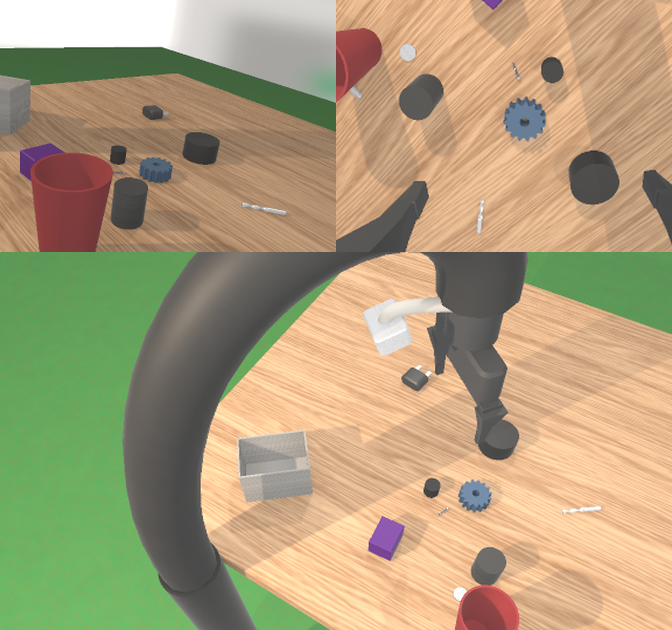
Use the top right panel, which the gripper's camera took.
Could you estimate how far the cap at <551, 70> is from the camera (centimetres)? ~36.8 centimetres
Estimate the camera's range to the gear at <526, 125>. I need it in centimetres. ~40.4 centimetres
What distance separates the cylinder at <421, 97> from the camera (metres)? ~0.368 metres
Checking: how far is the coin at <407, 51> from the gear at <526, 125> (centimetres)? ~16.3 centimetres
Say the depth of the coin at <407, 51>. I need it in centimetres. ~39.4 centimetres
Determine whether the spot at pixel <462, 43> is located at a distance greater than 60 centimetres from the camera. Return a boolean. False
